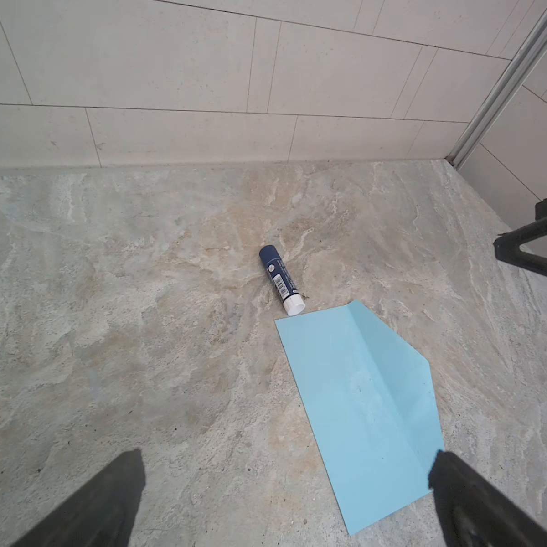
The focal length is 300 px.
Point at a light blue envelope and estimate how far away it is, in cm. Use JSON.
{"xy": [363, 379], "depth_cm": 37.3}
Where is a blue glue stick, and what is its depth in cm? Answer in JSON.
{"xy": [293, 302], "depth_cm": 38.5}
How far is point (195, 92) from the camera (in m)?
0.47
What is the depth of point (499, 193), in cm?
71.5
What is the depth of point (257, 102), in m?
0.51
